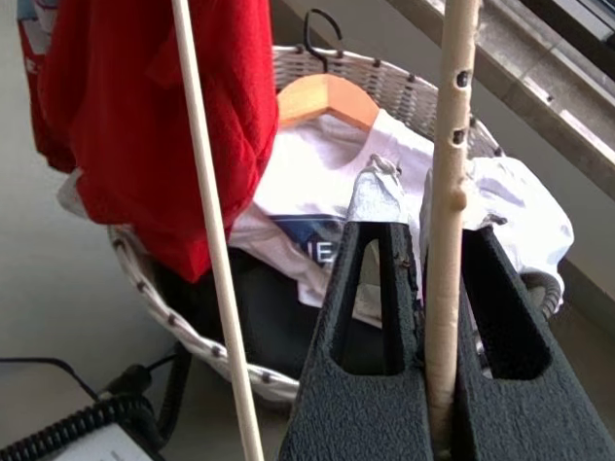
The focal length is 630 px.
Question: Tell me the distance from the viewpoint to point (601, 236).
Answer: Around 82.1 centimeters.

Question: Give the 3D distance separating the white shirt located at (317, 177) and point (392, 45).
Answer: Around 36.3 centimeters.

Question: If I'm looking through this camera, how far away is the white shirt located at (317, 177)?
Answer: Around 58.9 centimeters.

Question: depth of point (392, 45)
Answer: Around 86.5 centimeters.

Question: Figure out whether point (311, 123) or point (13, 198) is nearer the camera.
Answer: Point (311, 123).

